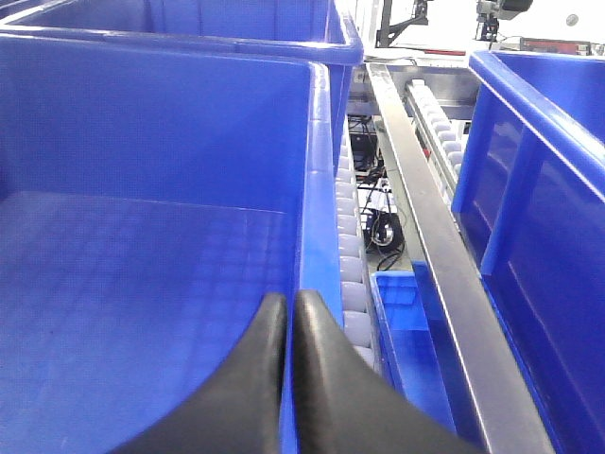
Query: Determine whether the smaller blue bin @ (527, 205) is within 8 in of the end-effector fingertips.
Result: no
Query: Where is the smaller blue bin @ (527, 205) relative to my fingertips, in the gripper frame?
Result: right: 7.0 in, down: 2.2 in, forward: 8.6 in
